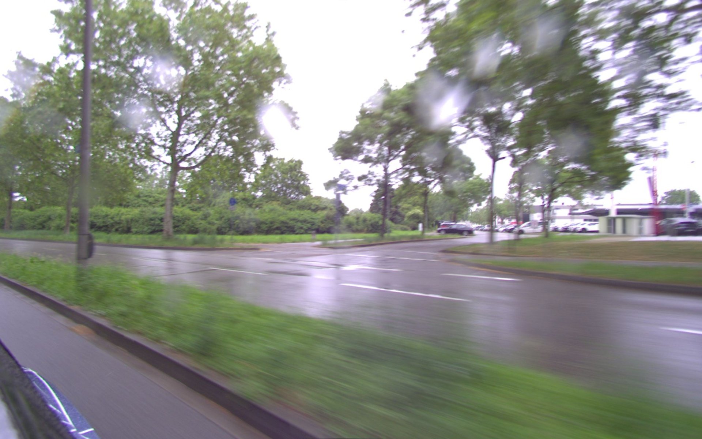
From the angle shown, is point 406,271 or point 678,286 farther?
point 406,271

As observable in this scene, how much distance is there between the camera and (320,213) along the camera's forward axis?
143 ft

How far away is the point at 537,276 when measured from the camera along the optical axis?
365 inches

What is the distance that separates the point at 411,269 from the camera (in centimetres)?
1117

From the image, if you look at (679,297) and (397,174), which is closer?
(679,297)

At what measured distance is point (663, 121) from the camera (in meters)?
12.1

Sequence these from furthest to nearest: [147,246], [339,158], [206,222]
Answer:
[206,222], [339,158], [147,246]

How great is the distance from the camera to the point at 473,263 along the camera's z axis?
11.6 metres

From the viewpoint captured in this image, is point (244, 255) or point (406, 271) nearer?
point (406, 271)

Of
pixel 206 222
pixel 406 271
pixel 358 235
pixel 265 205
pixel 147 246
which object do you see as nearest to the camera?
pixel 406 271

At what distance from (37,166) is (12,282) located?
28.5 meters

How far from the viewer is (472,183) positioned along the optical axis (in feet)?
181

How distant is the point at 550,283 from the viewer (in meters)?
8.33

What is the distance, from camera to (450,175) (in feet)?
104

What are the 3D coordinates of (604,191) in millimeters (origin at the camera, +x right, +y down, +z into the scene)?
(20153, -1996, 28423)

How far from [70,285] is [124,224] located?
4288cm

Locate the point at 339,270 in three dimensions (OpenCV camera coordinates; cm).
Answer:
(-18, 157, 1135)

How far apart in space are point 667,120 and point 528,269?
24.9ft

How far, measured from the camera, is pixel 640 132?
12.5 metres

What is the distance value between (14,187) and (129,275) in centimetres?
4317

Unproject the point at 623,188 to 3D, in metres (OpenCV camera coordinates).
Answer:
(19.95, -2.11, 26.23)

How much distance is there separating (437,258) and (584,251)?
5705 millimetres

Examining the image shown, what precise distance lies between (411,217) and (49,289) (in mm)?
55268
